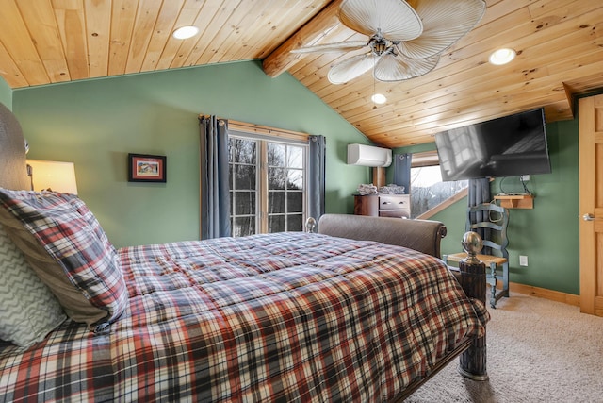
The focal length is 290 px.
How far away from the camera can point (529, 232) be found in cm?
347

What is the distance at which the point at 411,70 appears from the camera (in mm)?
2139

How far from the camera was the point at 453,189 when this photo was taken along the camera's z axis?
4.28 meters

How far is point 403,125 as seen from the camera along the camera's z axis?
13.7 ft

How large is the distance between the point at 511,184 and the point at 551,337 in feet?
6.15

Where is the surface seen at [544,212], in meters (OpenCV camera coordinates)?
(2.83, 0.13, 3.35)

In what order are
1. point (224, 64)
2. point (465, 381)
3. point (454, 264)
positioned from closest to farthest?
point (465, 381), point (224, 64), point (454, 264)

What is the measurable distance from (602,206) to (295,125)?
11.3 ft

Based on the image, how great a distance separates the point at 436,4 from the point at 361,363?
5.96 feet

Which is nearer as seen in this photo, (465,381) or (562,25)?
(465,381)

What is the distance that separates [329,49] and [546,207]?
10.4ft

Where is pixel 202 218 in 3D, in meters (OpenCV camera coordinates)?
(-1.12, 0.19, 3.24)

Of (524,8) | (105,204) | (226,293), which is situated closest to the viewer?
(226,293)

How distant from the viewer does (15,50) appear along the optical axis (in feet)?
5.75

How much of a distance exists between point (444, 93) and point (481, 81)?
396mm

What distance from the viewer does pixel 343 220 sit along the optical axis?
105 inches

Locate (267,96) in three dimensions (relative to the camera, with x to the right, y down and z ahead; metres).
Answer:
(-0.45, -1.38, 3.80)

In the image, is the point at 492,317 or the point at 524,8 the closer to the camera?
the point at 524,8

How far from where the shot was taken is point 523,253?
353 centimetres

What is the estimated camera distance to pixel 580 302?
291 cm

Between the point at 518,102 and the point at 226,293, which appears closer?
the point at 226,293

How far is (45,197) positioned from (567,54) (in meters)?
3.79

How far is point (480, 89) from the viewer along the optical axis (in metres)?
3.13
